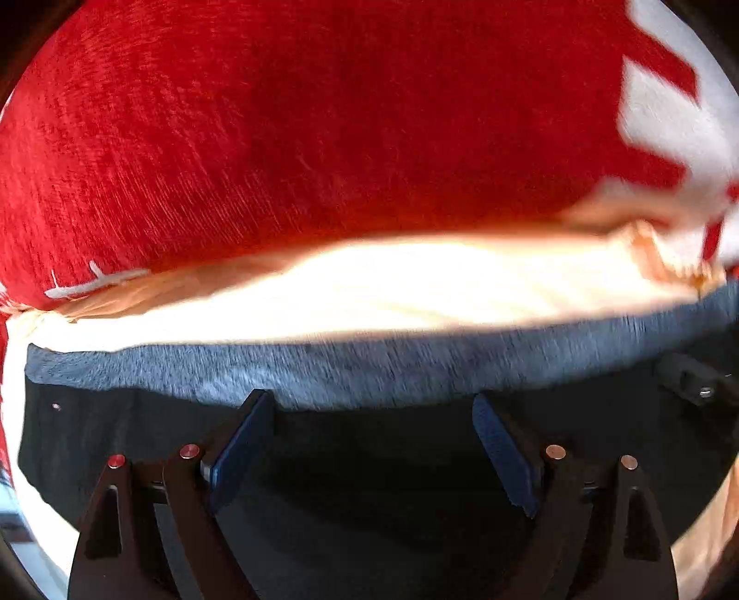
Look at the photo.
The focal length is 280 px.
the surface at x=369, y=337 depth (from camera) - 12.0 cm
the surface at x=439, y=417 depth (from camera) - 11.3 cm
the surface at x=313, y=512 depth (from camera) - 10.5 cm
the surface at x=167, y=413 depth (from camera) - 12.7 cm
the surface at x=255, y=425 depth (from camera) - 9.6 cm
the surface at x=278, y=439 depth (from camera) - 11.6 cm
